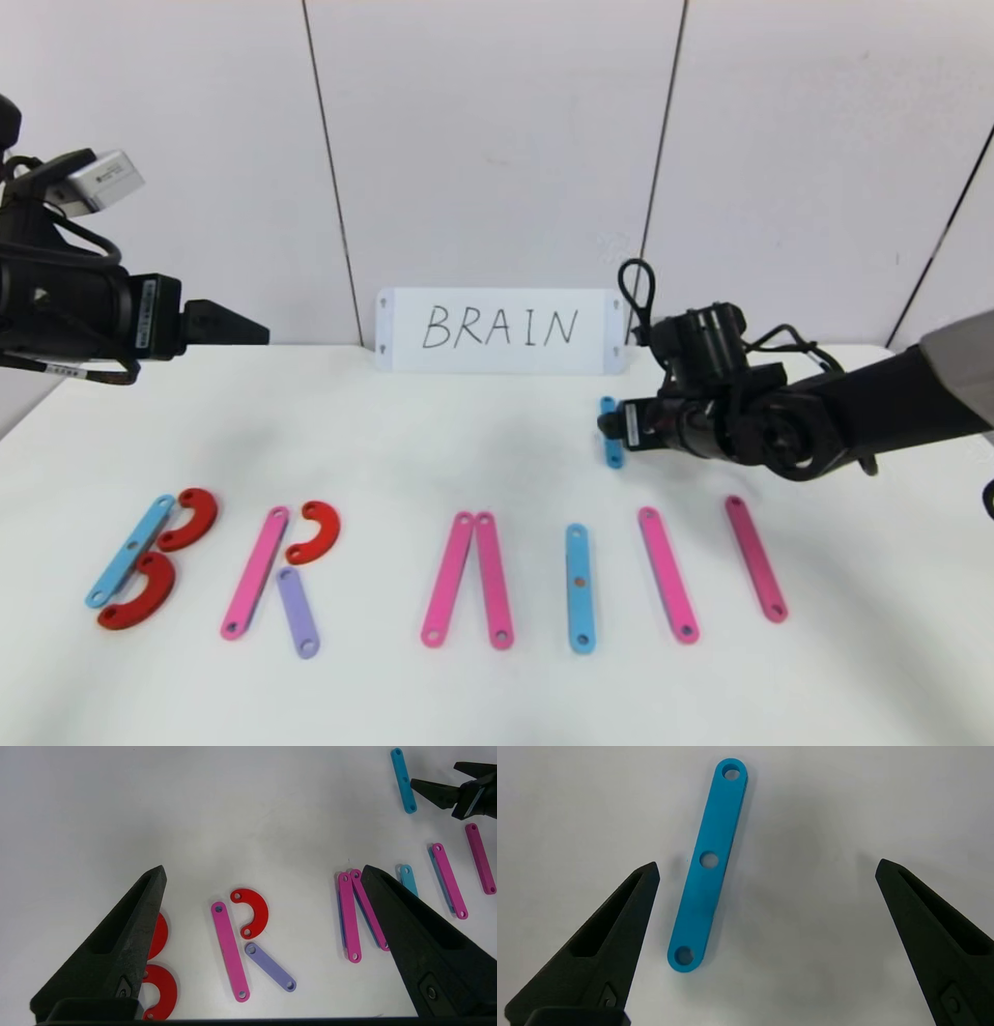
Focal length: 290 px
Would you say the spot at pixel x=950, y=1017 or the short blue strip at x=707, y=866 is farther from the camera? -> The short blue strip at x=707, y=866 is more distant.
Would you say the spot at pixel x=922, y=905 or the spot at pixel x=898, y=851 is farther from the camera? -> The spot at pixel x=898, y=851 is more distant.
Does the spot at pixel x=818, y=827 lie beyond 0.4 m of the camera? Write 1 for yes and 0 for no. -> 0
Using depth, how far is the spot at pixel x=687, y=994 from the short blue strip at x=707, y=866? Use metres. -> They're about 0.068 m apart.
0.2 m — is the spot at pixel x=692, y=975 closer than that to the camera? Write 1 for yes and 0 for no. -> 1
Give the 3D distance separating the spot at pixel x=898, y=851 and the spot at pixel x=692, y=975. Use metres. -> Just about 0.133 m.
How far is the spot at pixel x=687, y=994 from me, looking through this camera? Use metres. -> Depth: 0.150 m.
